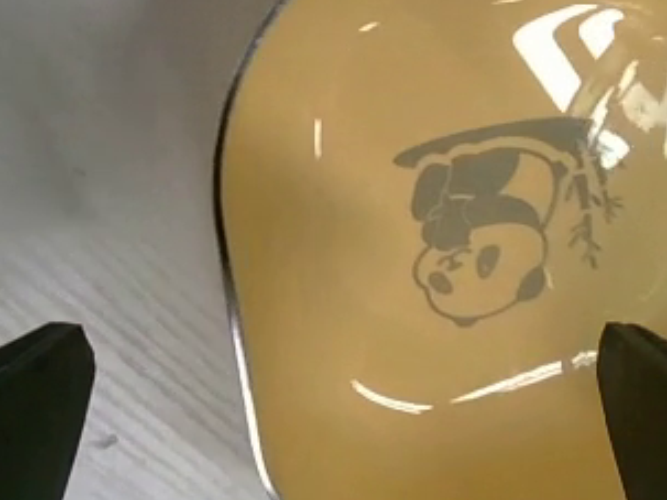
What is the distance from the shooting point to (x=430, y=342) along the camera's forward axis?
209 millimetres

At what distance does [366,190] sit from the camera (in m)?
0.189

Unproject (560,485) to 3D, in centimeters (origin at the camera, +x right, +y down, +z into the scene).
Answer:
(5.6, 5.8, 20.9)

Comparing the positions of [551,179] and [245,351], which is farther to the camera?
[551,179]

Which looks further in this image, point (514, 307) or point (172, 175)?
point (514, 307)

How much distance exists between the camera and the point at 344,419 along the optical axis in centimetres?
20.5

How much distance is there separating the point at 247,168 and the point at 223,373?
5.4cm

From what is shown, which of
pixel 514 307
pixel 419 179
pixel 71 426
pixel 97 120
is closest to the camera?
pixel 71 426

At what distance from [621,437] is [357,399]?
0.081 meters

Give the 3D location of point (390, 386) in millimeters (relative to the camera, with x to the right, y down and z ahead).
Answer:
(14, 33, 210)

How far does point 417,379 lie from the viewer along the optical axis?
21.2 centimetres

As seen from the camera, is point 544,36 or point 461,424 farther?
point 461,424

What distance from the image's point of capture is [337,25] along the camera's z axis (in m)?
0.170

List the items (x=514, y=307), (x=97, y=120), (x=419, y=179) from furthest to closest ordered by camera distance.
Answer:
(x=514, y=307) > (x=419, y=179) > (x=97, y=120)

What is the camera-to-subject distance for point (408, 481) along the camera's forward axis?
0.206 metres

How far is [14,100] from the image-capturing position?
0.163 metres

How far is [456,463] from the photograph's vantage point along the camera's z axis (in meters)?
0.213

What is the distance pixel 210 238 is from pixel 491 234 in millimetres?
66

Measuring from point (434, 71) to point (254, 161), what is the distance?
44mm

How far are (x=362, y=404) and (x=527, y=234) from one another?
5.7 centimetres

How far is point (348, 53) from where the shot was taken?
176mm

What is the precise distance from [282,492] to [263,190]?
0.059 metres

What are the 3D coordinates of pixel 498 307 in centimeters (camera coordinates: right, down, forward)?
(4.1, 1.4, 21.0)
